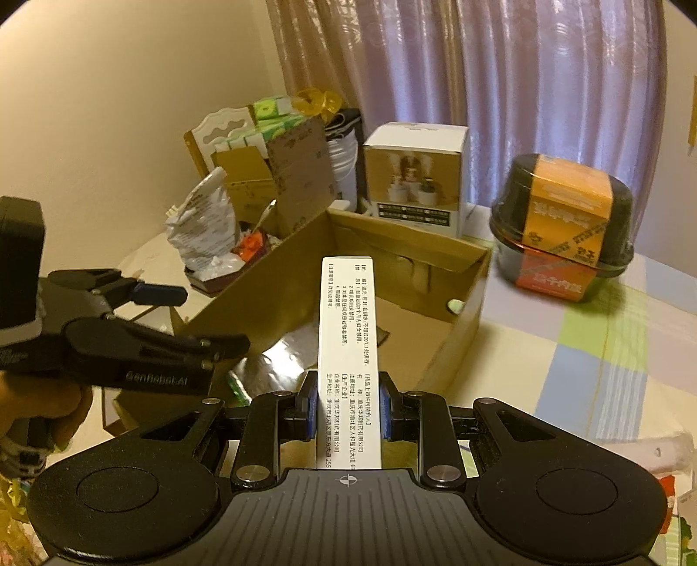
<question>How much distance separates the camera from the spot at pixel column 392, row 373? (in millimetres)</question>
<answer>Around 371 mm.</answer>
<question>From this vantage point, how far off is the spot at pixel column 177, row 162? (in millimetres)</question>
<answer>Around 1359 mm.</answer>
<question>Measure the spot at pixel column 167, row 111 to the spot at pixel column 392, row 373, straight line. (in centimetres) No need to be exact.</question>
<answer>Around 157 cm.</answer>
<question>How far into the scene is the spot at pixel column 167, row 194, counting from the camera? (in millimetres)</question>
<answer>Around 1379 mm.</answer>
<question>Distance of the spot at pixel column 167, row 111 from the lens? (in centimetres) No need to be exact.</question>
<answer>Around 118 cm.</answer>
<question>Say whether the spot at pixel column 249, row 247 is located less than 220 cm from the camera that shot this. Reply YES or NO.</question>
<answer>YES.</answer>
